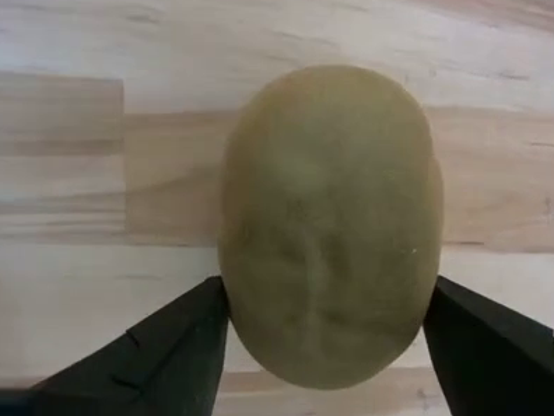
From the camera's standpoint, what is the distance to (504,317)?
80 mm

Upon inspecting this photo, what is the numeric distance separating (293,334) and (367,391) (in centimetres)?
7.5

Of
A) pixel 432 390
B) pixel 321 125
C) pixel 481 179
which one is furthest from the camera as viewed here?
pixel 432 390

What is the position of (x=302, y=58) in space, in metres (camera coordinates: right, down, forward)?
(0.006, -0.037, 0.111)

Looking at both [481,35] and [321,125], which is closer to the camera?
[321,125]

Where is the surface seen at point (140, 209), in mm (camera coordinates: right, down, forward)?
(-36, 0, 121)

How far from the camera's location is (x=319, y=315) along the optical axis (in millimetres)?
92

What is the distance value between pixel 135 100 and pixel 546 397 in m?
0.102

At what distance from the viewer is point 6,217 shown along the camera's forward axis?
0.118 m

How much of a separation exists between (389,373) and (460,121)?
86 millimetres

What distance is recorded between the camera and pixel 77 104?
11.0 centimetres

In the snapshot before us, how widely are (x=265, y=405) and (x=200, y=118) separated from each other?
97 millimetres

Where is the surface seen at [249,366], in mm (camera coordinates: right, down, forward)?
(-9, 51, 145)

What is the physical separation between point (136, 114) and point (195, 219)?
0.102 feet

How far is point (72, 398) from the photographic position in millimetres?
42

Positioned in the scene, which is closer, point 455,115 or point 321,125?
point 321,125

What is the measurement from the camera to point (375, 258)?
88 mm

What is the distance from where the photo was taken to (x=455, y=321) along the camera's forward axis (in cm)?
8.8

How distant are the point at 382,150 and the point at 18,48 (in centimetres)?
8.5

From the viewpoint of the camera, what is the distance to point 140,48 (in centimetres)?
10.7

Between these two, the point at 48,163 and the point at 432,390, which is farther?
the point at 432,390

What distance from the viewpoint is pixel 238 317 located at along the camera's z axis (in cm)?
9.8

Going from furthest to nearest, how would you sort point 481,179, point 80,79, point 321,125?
point 481,179 > point 80,79 > point 321,125
